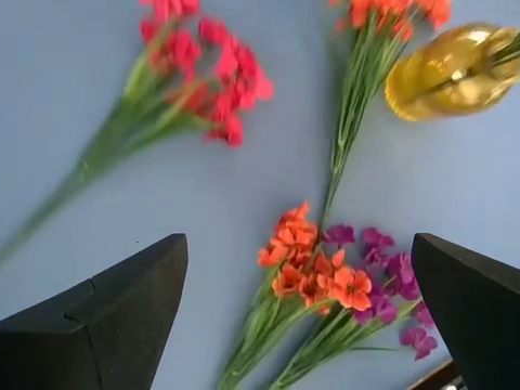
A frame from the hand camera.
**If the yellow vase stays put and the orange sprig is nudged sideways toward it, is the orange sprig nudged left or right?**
right

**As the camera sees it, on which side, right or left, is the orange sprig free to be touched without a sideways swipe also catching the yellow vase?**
left

